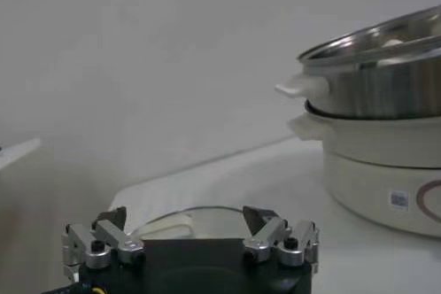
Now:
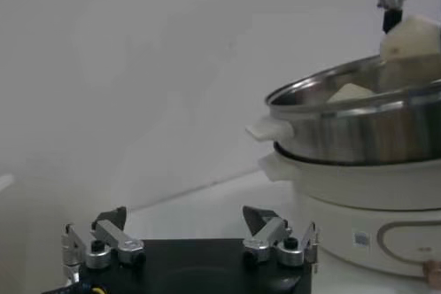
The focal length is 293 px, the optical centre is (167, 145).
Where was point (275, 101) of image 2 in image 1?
[310, 58]
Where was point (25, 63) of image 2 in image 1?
[52, 28]
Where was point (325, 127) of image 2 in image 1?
[364, 78]
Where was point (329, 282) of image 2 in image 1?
[359, 244]
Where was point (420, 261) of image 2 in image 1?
out of view
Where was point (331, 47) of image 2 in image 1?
[373, 8]
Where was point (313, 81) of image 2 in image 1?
[351, 40]
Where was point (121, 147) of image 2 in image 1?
[146, 114]
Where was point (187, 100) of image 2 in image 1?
[213, 66]
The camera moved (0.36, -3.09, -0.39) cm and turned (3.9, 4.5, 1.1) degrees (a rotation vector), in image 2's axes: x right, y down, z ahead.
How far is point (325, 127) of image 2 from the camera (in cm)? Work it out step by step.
In image 1: (364, 78)
Lens distortion: small
With the camera's turn undone = (364, 78) rotated by (-3.9, -4.5, -1.1) degrees = (329, 98)
Shift in y = 98 - 127 = -29 px
Pixels from centre = 98 - 145 = -47 px
Depth = (focal length * move down - pixels from centre * move ahead) / shift = (293 * (-3.09) - (-47) * (-0.39)) / (-29) = (-905.37 - 18.33) / (-29) = -923.7 / (-29) = 31.9 cm
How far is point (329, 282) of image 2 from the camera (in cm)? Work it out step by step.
In image 1: (359, 244)
Lens distortion: small
With the camera's turn undone = (359, 244) rotated by (-3.9, -4.5, -1.1) degrees = (334, 258)
Shift in y = 258 - 282 = -24 px
Pixels from centre = 258 - 145 = 113 px
Depth = (focal length * move down - pixels from centre * move ahead) / shift = (293 * (-3.09) - 113 * (-0.39)) / (-24) = (-905.37 - (-44.07)) / (-24) = -861.3 / (-24) = 35.9 cm
